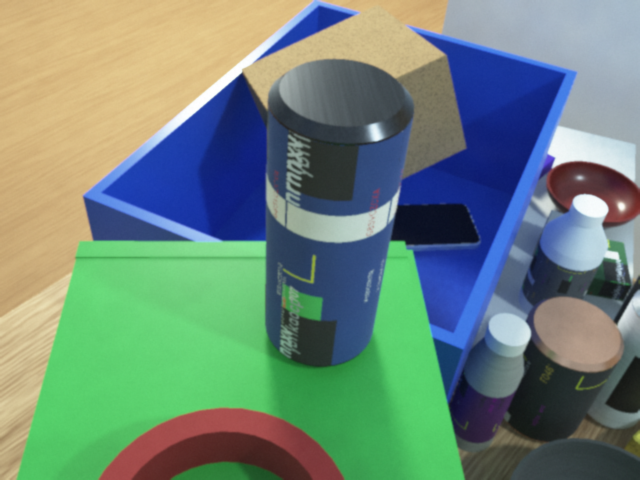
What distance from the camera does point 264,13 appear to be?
250.1 cm

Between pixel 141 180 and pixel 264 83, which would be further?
pixel 264 83

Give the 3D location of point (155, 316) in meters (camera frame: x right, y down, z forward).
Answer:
(-0.081, 0.038, 0.335)

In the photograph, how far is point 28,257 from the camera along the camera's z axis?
5.094ft

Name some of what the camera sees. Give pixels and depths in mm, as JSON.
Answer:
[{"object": "bowl", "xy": [597, 185], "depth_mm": 829}, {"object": "can", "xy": [331, 204], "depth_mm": 246}]

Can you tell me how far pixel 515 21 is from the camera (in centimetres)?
103.3

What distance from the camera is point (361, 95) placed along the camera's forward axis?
0.242 metres

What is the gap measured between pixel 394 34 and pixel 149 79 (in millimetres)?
1659

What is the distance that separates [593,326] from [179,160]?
37.4 centimetres

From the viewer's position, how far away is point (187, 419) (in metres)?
0.268

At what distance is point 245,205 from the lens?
30.34 inches

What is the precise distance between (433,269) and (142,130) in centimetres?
140.7

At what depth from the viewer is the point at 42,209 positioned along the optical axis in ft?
5.480

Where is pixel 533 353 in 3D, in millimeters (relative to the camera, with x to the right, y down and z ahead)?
(165, 87, 526)

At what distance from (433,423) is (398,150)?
13.0 centimetres

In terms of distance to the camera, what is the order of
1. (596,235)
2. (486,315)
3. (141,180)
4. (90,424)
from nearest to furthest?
(90,424) → (141,180) → (596,235) → (486,315)

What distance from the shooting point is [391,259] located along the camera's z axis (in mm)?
374

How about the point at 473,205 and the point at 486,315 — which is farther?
the point at 473,205
